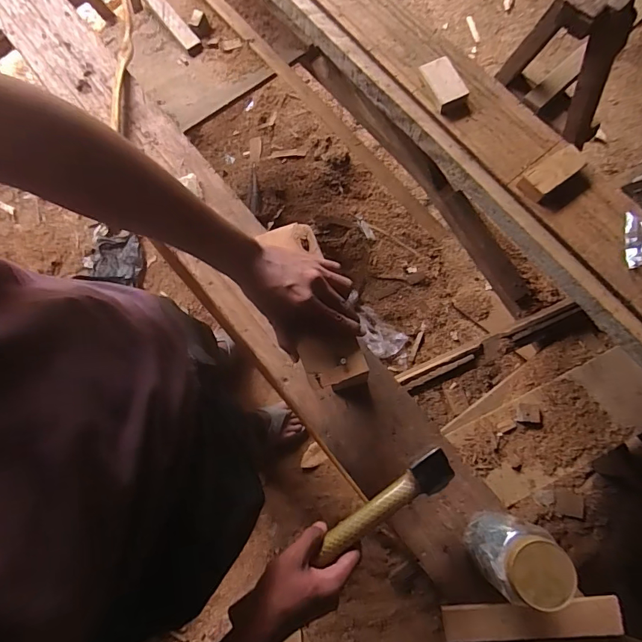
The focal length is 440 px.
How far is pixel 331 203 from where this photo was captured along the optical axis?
1.517m

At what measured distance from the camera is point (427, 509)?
0.584 meters

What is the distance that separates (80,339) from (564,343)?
2.942 ft

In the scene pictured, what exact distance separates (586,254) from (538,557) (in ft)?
1.509

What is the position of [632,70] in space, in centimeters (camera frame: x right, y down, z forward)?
(102.6, -82.8, 143.6)

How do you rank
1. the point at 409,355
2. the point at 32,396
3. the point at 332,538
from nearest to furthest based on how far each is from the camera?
the point at 32,396 < the point at 332,538 < the point at 409,355

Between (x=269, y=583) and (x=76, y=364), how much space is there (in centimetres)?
31.9

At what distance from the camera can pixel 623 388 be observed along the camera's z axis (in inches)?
33.36

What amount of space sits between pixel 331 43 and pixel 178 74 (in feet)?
1.727

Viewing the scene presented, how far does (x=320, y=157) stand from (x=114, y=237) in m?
0.776

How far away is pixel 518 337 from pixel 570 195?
298 mm

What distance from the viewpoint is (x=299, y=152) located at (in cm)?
155.4

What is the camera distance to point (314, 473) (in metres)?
1.275

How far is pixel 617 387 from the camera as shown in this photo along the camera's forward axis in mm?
849

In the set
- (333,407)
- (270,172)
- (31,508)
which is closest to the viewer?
(31,508)

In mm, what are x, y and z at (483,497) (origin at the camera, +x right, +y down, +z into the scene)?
(218, 237, 583)

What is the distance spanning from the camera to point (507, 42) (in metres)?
1.554

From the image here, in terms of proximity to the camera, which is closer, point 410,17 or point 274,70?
point 410,17

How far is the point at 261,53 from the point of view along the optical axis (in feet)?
3.756

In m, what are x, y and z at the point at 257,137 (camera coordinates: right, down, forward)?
(-0.231, -0.671, 1.592)

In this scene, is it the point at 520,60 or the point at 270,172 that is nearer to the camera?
the point at 520,60

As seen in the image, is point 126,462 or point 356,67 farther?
point 356,67

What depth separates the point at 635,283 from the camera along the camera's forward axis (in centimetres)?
65.0
